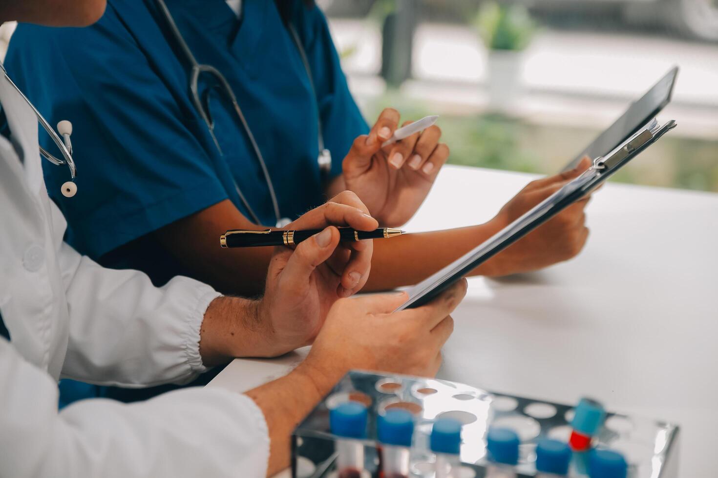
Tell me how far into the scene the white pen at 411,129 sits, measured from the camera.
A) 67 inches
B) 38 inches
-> B)
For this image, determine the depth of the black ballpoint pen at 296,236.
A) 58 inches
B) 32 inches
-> B)
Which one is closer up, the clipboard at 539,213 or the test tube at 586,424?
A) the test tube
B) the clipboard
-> A)
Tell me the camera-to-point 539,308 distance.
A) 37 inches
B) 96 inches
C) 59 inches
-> A)
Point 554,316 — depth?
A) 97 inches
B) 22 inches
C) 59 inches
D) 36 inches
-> D)
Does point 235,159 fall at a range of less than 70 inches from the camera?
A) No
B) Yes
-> B)
